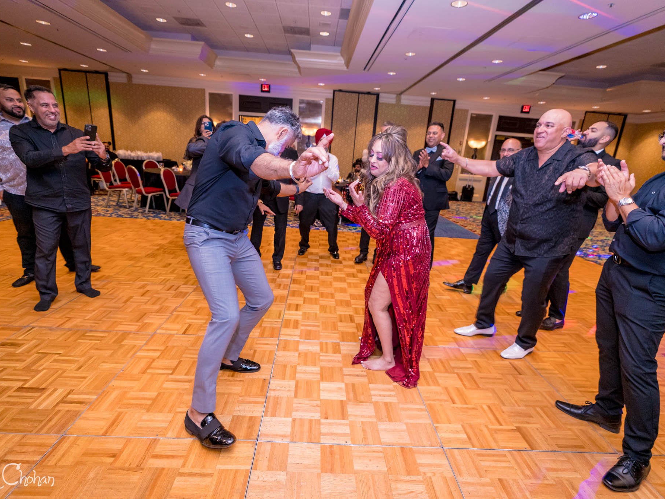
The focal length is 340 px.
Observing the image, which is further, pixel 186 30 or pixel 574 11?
pixel 186 30

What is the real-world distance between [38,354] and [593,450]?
3299mm

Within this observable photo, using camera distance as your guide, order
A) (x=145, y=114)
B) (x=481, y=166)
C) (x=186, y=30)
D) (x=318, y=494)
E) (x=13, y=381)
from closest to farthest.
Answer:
(x=318, y=494)
(x=13, y=381)
(x=481, y=166)
(x=186, y=30)
(x=145, y=114)

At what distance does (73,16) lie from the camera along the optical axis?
5.91m

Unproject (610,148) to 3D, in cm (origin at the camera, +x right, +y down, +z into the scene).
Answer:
(1055, -383, 1320)

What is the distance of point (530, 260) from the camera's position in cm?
235

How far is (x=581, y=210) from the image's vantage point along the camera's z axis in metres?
2.26

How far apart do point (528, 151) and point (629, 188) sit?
0.96 metres

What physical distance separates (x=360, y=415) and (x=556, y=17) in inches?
218

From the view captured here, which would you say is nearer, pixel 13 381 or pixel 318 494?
pixel 318 494

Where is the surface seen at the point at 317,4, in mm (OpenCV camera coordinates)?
(-269, -4202, 5888)

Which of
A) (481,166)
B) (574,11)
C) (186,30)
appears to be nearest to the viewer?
(481,166)

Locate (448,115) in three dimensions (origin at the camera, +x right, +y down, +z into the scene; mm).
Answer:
(4127, -4756, 12251)

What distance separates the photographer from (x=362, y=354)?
2.36 m

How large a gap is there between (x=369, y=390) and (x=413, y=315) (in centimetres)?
54

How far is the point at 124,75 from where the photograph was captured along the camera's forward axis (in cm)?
1123

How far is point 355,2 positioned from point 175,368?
589cm

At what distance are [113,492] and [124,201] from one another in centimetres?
772

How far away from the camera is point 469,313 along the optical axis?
3273 mm

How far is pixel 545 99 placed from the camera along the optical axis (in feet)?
35.5

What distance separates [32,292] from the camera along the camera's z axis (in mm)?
3029

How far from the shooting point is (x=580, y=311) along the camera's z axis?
11.8 ft

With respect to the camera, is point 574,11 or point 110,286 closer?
point 110,286
